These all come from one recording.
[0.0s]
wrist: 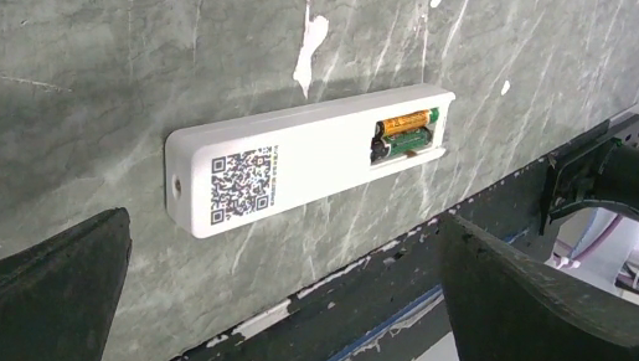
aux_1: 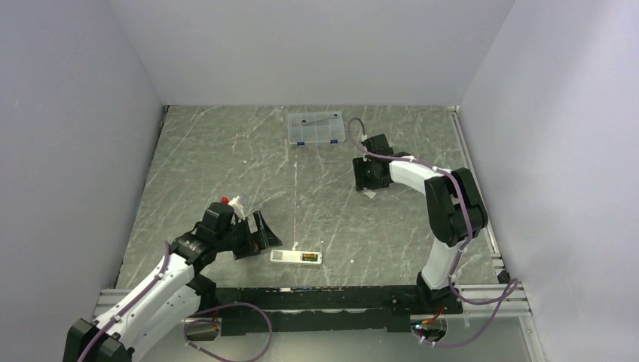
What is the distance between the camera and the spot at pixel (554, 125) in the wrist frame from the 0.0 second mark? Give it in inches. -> 16.7 inches
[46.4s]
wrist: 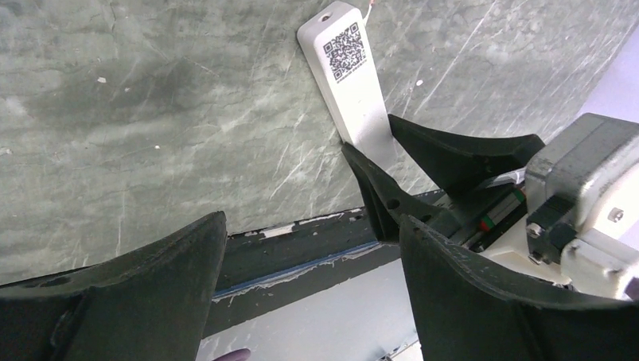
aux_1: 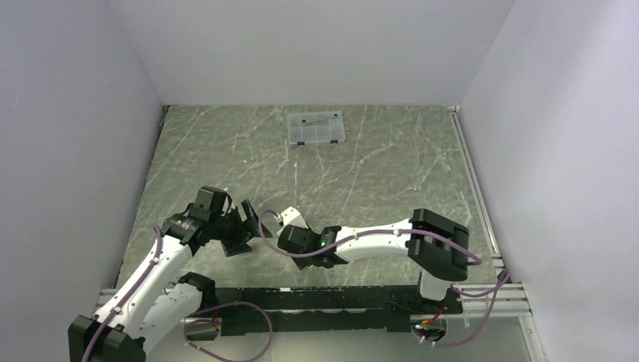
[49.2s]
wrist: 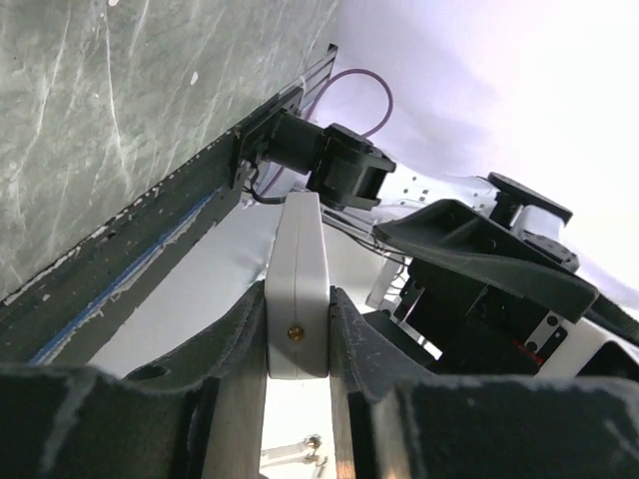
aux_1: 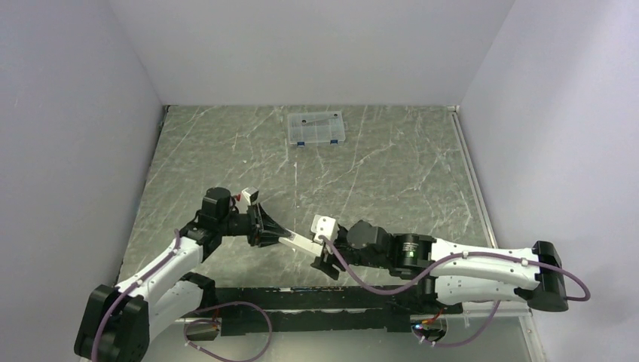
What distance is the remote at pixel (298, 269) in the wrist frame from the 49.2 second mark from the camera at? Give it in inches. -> 5.3 inches
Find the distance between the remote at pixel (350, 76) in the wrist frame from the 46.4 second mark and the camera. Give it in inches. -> 8.5 inches
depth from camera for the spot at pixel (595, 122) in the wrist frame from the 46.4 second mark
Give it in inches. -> 5.4 inches
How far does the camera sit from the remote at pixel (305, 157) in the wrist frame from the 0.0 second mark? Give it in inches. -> 8.2 inches
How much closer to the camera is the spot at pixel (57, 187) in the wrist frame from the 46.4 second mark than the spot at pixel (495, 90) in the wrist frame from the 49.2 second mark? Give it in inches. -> 20.4 inches
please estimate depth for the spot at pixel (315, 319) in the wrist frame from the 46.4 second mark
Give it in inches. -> 17.3 inches
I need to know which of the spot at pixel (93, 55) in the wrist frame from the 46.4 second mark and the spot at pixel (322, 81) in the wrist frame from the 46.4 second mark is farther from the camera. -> the spot at pixel (322, 81) in the wrist frame from the 46.4 second mark
